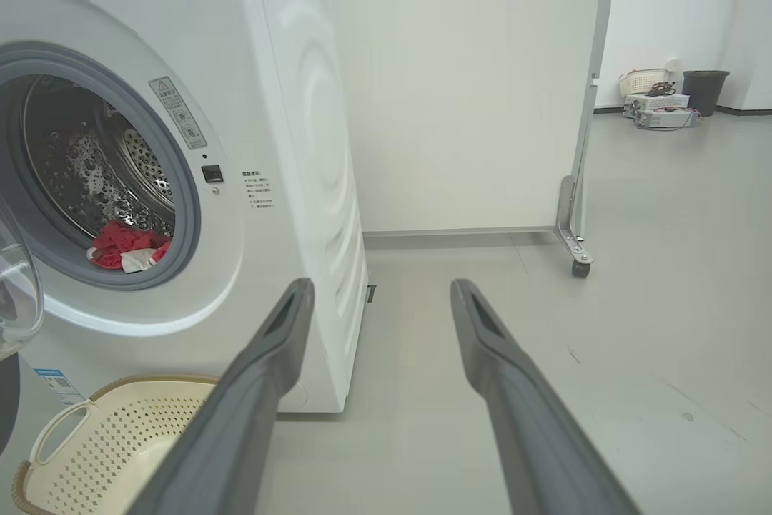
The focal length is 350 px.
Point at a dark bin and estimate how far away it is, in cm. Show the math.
Pixel: (704, 89)
Opposite edges: (705, 70), (705, 116)
Size in the image = 116 - 70 = 46 px
Physical size ~ 26.6 cm
Depth = focal length * physical size / size in the image = 350 * 26.6 / 46 = 202.4 cm
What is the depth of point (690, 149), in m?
1.695
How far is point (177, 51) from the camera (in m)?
0.329
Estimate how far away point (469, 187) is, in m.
0.965
